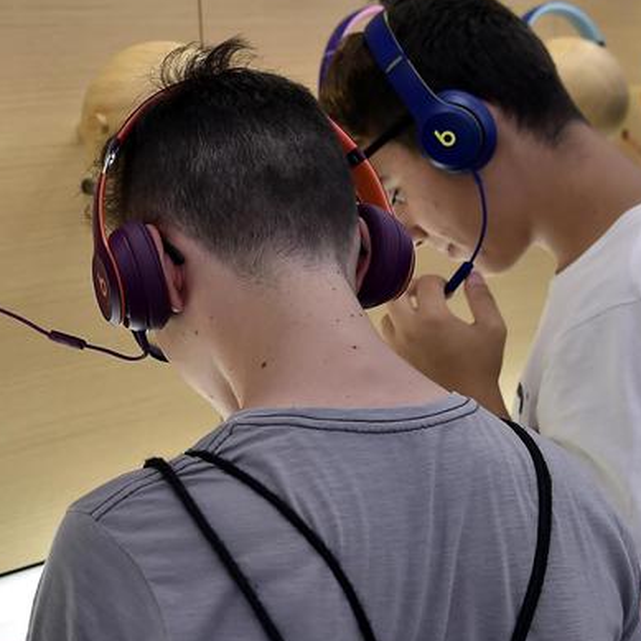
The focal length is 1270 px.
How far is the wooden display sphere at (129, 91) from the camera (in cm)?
117.4
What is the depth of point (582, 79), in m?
1.541
